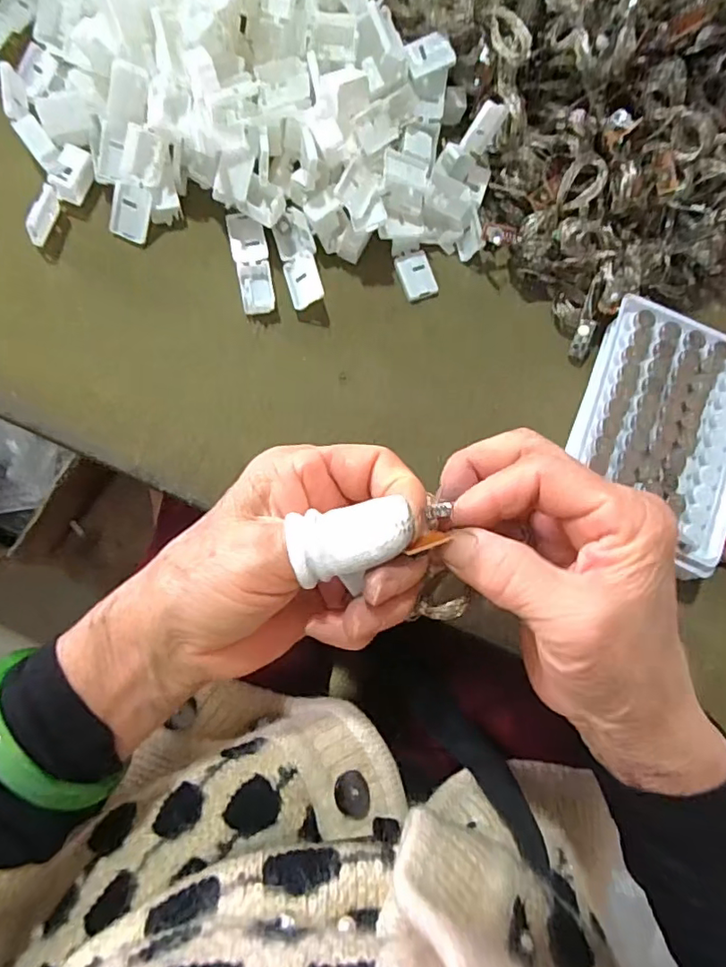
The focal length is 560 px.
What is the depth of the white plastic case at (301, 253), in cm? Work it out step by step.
Endpoints: (285, 210), (312, 305)
Actual size ≈ 5.5 cm
Size in the image = √((312 − 285)² + (305 − 210)²) = 99 px
Distance from the camera = focal length × actual size / size in the image = 560 × 5.5 / 99 = 31.1 cm
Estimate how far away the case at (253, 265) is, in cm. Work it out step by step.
Endpoints: (242, 214), (262, 315)
Actual size ≈ 5.8 cm
Size in the image = √((262 − 242)² + (315 − 214)²) = 103 px
Distance from the camera = focal length × actual size / size in the image = 560 × 5.8 / 103 = 31.5 cm
